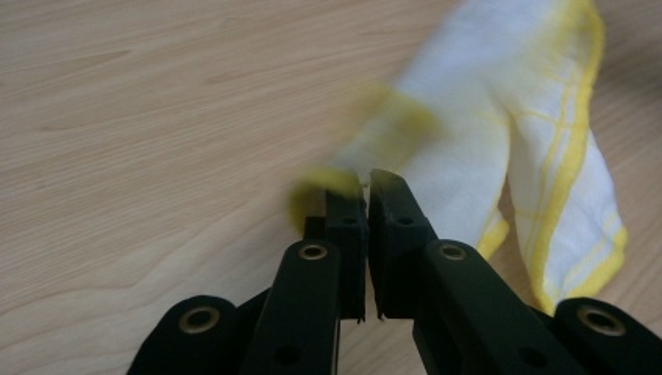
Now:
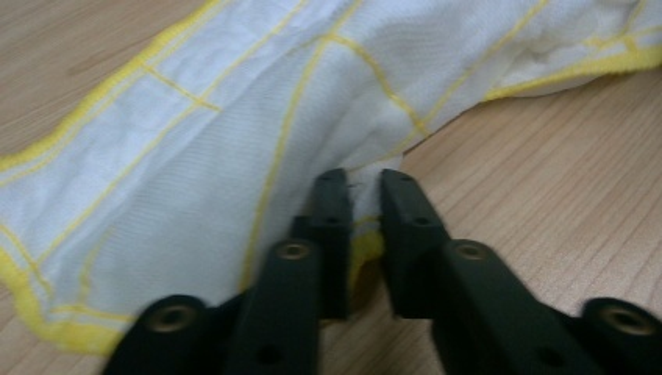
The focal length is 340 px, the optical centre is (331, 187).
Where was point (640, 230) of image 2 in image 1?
[625, 268]
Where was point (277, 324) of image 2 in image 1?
on the gripper
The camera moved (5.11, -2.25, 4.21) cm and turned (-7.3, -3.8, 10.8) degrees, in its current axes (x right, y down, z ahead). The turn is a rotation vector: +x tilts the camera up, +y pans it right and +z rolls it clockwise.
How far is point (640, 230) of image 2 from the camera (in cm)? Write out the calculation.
In image 1: (625, 268)
Lens distortion: small
With the camera's turn undone = (625, 268) rotated by (7.3, 3.8, -10.8) degrees = (669, 166)
Disparity in y = 166 - 230 = -64 px
Pixels from centre = 166 - 187 = -21 px
Depth = (focal length * move down - pixels from centre * move ahead) / disparity = (340 * (-2.25) - (-21) * 4.21) / (-64) = (-765 - (-88.41)) / (-64) = -676.59 / (-64) = 10.6 cm
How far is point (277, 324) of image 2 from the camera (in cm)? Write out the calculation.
In image 1: it moves with the camera, so can't triangulate
Depth ≈ 5.2 cm
